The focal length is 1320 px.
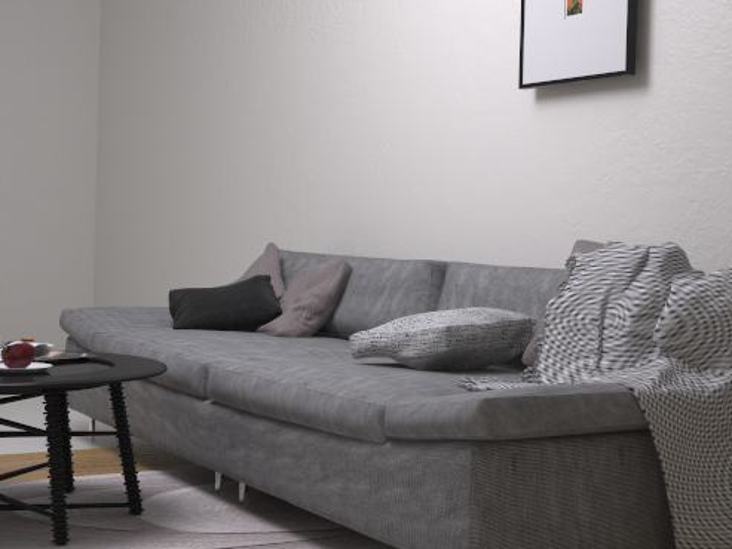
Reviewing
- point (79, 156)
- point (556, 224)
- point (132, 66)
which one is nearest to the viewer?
point (556, 224)

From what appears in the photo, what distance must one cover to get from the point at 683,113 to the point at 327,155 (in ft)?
7.55

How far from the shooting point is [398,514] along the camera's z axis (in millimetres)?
3043

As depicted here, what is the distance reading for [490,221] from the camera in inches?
187

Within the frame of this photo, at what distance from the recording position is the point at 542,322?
3.61 meters

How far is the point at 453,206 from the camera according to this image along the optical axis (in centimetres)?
497

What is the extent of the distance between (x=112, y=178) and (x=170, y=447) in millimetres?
4419

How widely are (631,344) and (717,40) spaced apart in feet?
3.45

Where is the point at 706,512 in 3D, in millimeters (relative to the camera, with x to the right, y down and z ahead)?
(785, 550, 3005)

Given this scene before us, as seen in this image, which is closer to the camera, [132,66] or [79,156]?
[132,66]

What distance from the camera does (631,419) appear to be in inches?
116

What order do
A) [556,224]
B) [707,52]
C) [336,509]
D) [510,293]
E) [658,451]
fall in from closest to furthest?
[658,451]
[336,509]
[707,52]
[510,293]
[556,224]

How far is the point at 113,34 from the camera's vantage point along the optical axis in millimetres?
8480

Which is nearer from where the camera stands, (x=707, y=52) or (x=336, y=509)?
(x=336, y=509)

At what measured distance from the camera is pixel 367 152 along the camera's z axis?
18.2 ft

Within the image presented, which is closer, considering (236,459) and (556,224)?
(236,459)

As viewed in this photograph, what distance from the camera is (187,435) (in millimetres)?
4183

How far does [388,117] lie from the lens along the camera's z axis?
5406 mm

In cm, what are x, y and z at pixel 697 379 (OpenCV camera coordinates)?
(79, 25, 309)

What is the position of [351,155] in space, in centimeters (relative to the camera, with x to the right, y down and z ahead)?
(-6, -52, 568)

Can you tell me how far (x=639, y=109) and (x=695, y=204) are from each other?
0.40m

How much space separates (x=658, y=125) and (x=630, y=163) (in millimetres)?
170

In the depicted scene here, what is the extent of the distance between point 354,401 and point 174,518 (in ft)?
2.72
